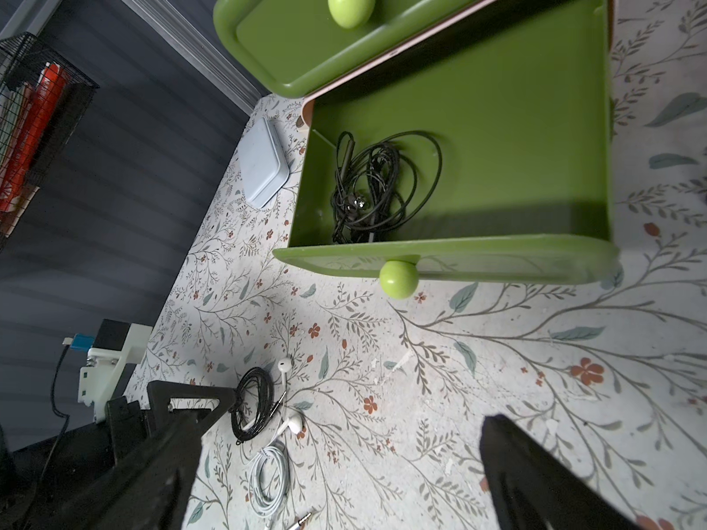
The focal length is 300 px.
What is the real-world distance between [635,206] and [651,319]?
2.91 inches

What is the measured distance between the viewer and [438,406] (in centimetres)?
24.0

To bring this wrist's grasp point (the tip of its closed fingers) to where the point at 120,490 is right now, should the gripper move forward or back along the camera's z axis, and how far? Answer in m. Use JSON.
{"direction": "back", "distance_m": 0.032}

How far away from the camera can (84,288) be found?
0.562 metres

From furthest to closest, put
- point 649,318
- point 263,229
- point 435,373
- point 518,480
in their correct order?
point 263,229 → point 435,373 → point 649,318 → point 518,480

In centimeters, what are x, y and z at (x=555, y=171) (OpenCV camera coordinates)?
(11.3, -4.9, 17.0)

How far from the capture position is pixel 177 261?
68.0cm

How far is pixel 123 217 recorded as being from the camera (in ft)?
1.957

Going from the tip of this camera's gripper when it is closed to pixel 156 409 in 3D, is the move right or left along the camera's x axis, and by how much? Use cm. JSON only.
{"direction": "left", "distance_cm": 16.2}

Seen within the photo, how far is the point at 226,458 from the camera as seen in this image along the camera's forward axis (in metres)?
0.360

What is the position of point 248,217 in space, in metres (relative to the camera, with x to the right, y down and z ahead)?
(-0.196, -0.082, 0.544)

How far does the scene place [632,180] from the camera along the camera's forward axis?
21.6 cm

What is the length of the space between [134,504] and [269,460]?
29.9 centimetres

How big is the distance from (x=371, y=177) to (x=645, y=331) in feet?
0.660

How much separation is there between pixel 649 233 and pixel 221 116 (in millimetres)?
807

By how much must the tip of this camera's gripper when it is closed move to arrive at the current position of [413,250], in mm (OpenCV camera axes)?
(32, -56, 51)

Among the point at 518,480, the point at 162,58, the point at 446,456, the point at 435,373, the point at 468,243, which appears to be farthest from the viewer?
the point at 162,58

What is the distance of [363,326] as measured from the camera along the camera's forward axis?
1.014 ft

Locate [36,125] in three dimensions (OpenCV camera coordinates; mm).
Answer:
(-434, -178, 387)

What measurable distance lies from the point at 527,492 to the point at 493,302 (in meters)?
0.174

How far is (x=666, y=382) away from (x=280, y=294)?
0.364 meters

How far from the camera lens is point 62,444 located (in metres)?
0.228

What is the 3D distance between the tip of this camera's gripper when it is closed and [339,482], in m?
0.214

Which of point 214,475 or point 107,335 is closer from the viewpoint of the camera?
point 107,335

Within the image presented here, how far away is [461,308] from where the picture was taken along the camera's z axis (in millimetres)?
256

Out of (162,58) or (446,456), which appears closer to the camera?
(446,456)

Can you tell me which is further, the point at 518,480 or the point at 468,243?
the point at 468,243
